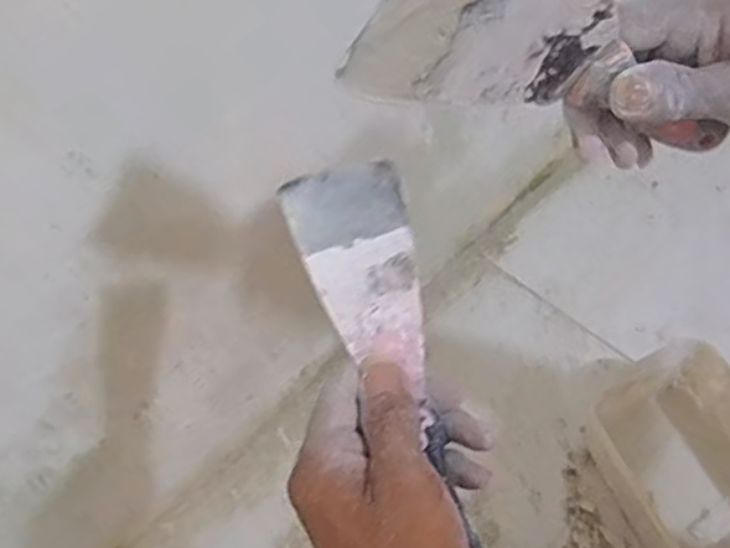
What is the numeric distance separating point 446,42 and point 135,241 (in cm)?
28.0

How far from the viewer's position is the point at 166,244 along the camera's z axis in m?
0.514

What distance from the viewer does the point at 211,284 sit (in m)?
0.563

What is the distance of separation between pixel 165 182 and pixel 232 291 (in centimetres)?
11.7

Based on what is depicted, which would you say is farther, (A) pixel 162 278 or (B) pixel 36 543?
(B) pixel 36 543

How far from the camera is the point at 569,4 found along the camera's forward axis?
273 mm

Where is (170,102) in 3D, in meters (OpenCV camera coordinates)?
(-0.101, -0.094, 0.458)

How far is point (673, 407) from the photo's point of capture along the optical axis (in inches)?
26.80

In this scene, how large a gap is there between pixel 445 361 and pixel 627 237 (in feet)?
0.810

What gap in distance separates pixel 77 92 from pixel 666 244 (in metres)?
0.591

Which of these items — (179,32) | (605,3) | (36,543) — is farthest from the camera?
(36,543)

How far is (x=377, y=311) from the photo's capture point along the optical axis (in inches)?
13.17

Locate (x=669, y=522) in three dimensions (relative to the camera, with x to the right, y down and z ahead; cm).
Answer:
(26.2, 21.5, 61.2)

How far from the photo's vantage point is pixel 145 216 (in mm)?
490

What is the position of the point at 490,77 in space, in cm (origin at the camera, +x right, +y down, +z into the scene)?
(5.0, -7.7, 29.6)

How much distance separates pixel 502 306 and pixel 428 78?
1.678 ft

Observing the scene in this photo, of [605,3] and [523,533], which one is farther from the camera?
[523,533]

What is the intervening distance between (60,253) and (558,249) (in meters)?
0.497

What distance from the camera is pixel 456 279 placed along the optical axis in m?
0.806

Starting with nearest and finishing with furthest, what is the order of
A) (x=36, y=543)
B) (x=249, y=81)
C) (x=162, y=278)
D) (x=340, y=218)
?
(x=340, y=218) < (x=249, y=81) < (x=162, y=278) < (x=36, y=543)

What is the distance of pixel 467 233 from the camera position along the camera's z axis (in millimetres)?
777

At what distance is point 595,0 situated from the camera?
273 mm

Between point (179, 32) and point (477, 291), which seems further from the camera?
point (477, 291)
